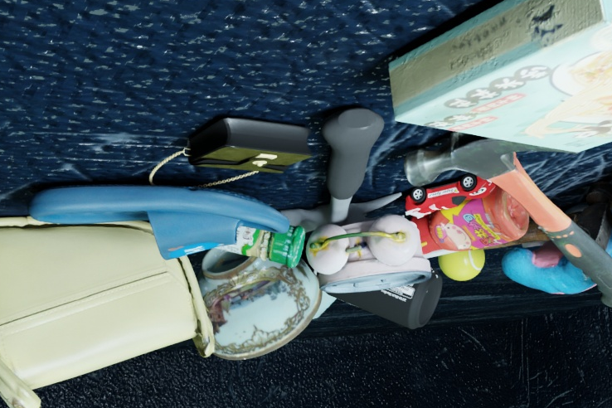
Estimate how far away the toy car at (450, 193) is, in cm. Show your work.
Edges: (405, 214), (494, 185)
Actual span ≈ 9.5 cm
Apparent span = √((494 − 405)² + (214 − 185)²) = 94 px
Focal length ≈ 760 px
Distance from the camera = focal length × actual span ÷ apparent span = 760 × 9.5 ÷ 94 = 76.8 cm
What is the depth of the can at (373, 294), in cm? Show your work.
Edges: (318, 275), (429, 319)
Actual span ≈ 14.8 cm
Apparent span = √((429 − 318)² + (319 − 275)²) = 119 px
Distance from the camera = focal length × actual span ÷ apparent span = 760 × 14.8 ÷ 119 = 94.5 cm
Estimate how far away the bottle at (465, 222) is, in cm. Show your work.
Edges: (421, 249), (525, 209)
Actual span ≈ 12.3 cm
Apparent span = √((525 − 421)² + (249 − 209)²) = 111 px
Distance from the camera = focal length × actual span ÷ apparent span = 760 × 12.3 ÷ 111 = 84.2 cm
